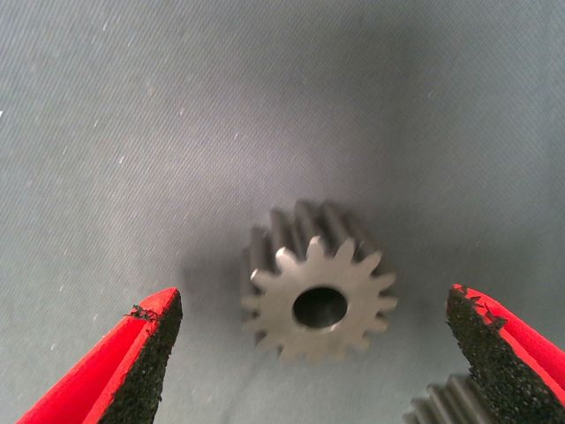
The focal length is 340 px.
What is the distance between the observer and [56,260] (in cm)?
10.4

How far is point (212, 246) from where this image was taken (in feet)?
0.344

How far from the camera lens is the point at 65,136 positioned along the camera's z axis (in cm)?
9.1

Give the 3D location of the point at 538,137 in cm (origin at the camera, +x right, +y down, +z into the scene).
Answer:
(7.4, -2.1, 9.9)

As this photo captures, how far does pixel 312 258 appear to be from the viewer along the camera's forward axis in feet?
0.257

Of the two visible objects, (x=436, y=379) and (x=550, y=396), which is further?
(x=436, y=379)

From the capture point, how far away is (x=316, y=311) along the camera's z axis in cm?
9.2

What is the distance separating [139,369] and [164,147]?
5.5cm

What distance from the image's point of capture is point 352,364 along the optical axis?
0.431 feet

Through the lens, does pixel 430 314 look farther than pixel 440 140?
Yes

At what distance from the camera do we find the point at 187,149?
0.093 meters

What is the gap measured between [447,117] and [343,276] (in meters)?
0.054

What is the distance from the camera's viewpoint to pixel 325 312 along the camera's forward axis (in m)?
0.091

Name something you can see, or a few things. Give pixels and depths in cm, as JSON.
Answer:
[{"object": "smaller gear", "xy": [318, 282], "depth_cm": 8.1}]

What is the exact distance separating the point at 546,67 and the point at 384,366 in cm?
11.4

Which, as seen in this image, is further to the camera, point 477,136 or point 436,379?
point 436,379

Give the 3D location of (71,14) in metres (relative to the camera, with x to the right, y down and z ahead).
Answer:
(-0.052, -0.046, 0.080)

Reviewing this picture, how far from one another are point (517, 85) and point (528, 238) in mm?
51
